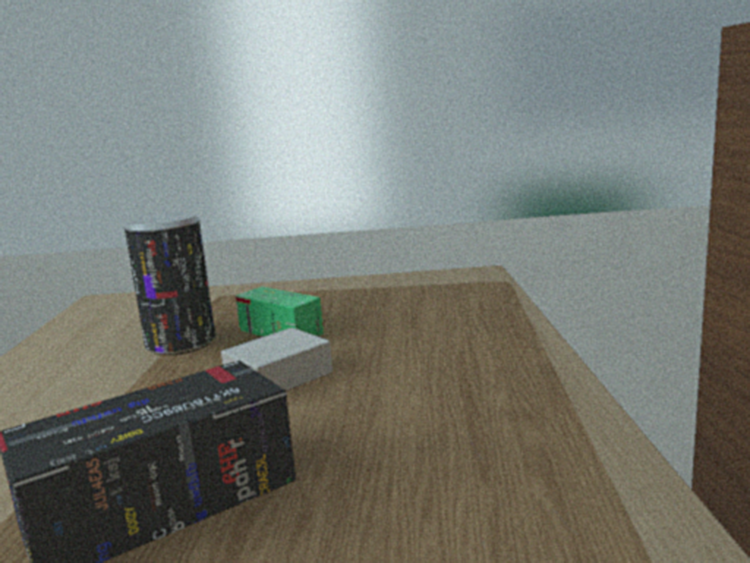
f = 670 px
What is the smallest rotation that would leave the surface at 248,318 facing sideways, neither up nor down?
0°
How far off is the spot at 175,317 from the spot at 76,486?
0.29 m
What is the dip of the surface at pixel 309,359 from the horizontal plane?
90°
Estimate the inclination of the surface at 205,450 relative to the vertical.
0°
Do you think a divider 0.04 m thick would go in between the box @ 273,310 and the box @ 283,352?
No
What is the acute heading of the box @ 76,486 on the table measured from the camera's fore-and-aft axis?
56°
